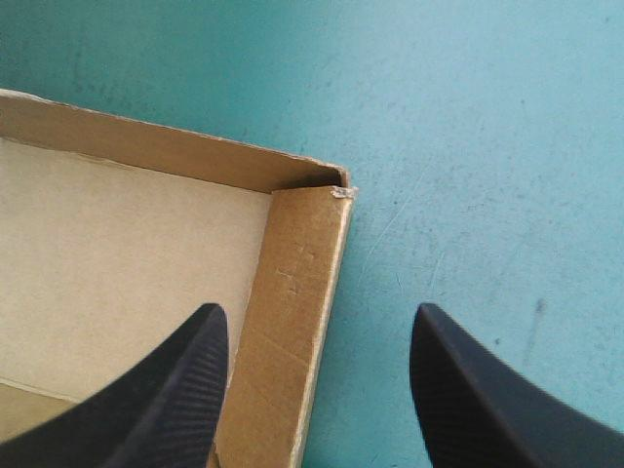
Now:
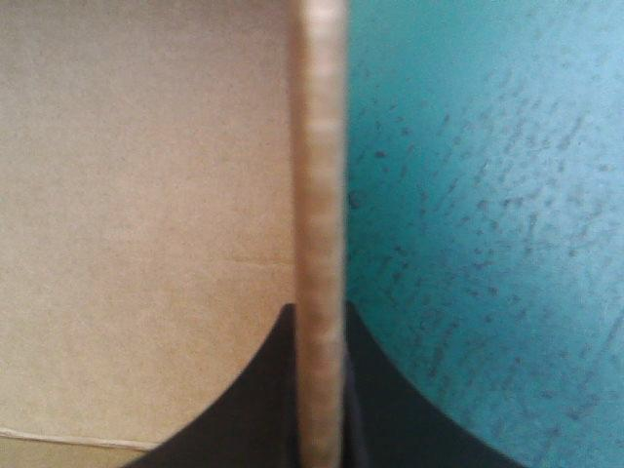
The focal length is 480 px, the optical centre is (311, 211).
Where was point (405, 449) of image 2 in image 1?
on the gripper
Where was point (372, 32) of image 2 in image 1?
[130, 81]
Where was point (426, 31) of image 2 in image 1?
[162, 81]
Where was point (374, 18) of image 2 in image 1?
[130, 72]
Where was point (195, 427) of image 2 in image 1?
on the gripper
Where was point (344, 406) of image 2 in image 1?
on the gripper
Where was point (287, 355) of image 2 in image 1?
on the gripper
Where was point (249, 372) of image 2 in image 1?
on the gripper
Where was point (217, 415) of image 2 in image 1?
on the gripper
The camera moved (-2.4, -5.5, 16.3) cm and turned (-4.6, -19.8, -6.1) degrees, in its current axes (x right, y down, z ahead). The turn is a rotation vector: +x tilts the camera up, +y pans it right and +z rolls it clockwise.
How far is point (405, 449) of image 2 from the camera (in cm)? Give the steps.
Same point in image 1: it moves with the camera, so can't triangulate
Depth ≈ 6.3 cm
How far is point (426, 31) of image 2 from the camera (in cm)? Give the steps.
Same point in image 1: (162, 81)
Lens distortion: small
Corrected for the turn = (162, 81) rotated by (4.6, 19.8, 6.1) degrees = (347, 38)
Disparity in x = 347 - 426 = -79 px
Pixels from centre = 347 - 311 = 36 px
Depth = (focal length × move right - pixels from centre × move ahead) / disparity = (480 × (-2.4) - 36 × 16.3) / (-79) = (-1152 - 586.8) / (-79) = -1738.8 / (-79) = 22.0 cm
